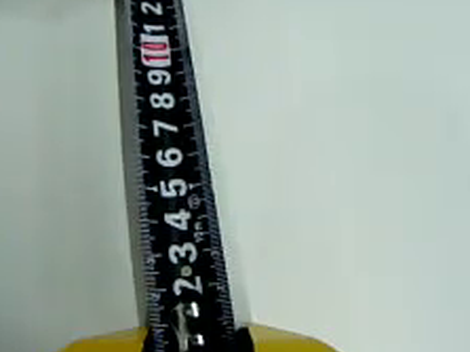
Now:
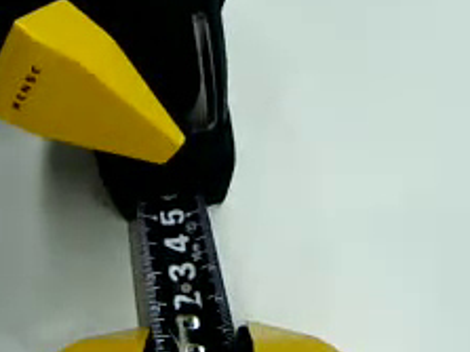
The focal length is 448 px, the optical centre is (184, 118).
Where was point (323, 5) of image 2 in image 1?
out of view
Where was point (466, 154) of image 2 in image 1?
out of view
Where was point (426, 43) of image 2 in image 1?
out of view
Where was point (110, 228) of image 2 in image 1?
out of view
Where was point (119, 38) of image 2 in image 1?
out of view
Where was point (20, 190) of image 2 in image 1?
out of view
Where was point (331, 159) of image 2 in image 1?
out of view
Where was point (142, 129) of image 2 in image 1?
out of view
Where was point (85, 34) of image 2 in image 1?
out of view
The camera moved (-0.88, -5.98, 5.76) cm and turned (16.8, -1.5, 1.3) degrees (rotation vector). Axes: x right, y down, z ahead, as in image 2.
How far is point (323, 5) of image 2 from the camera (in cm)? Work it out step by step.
In image 1: out of view, so can't triangulate
Estimated depth ≈ 23.2 cm
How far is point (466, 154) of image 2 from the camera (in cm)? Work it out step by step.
In image 1: out of view, so can't triangulate
Estimated depth ≈ 16.1 cm
